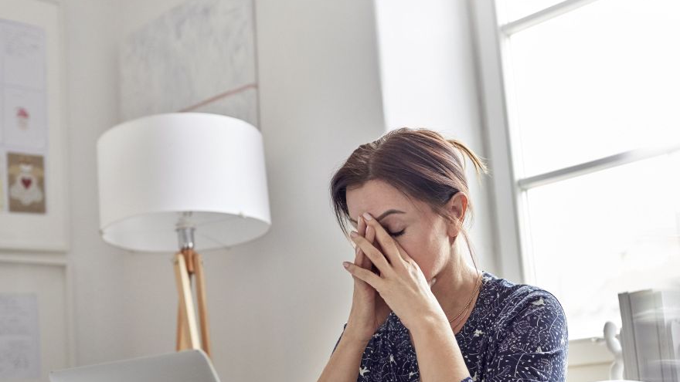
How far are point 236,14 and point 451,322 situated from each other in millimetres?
1328

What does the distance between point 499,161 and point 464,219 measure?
686mm

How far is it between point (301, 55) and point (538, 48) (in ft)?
1.98

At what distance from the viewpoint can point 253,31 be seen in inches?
90.0

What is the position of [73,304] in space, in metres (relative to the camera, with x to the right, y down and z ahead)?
(-0.84, 0.36, 2.58)

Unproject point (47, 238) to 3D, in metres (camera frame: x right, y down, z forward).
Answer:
(-0.91, 0.15, 2.55)

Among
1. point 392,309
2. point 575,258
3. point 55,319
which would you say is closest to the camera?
point 392,309

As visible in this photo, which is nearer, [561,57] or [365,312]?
[365,312]

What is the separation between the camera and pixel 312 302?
2.01m

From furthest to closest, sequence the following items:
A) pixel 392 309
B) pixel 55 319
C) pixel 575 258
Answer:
1. pixel 55 319
2. pixel 575 258
3. pixel 392 309

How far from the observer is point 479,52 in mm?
2102

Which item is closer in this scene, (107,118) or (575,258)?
(575,258)

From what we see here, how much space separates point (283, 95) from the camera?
2174mm

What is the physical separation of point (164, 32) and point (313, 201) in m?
0.93

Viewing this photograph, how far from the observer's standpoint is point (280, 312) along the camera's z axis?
211cm

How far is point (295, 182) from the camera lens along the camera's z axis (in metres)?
2.11

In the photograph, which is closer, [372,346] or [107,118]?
[372,346]

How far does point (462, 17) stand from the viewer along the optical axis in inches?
83.6

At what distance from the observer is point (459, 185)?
133 centimetres

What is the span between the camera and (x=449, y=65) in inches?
80.4

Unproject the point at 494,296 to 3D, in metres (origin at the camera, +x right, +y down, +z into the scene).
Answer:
(0.25, 0.17, 1.31)

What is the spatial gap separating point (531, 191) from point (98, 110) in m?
1.54

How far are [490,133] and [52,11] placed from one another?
156 cm
